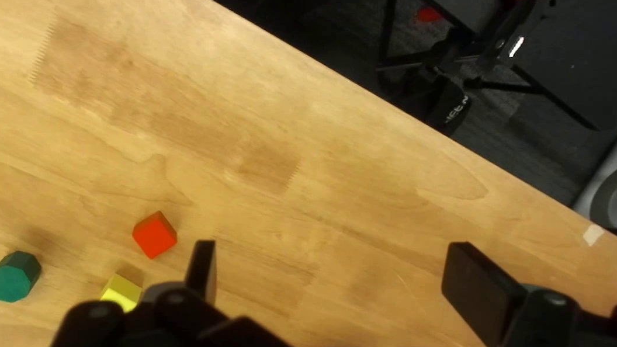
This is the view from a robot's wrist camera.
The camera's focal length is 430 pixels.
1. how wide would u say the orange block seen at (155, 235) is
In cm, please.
About 3.7 cm across.
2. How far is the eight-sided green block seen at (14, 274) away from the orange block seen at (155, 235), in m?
0.133 m
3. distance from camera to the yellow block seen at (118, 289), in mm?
Around 441 mm.
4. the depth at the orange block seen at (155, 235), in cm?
It's about 42.5 cm away.
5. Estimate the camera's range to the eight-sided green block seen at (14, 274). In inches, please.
Depth: 15.8 in.
